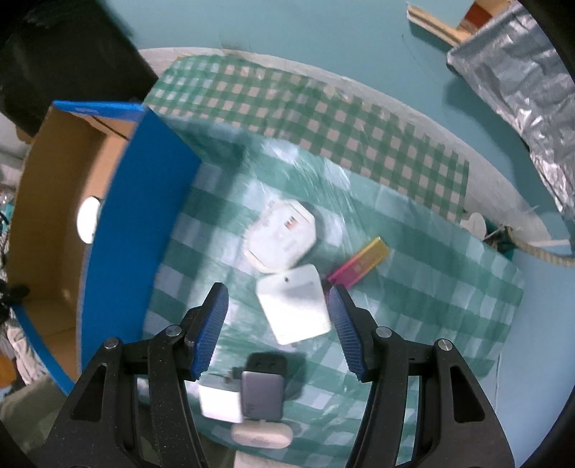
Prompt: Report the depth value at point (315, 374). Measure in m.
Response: 0.199 m.

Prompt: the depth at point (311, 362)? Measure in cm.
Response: 20.1 cm.

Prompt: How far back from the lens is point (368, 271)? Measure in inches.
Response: 8.0 in.

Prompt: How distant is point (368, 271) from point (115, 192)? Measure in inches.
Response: 8.9 in.

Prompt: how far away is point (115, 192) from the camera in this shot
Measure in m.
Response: 0.119 m.

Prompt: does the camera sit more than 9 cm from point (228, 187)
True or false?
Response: True.

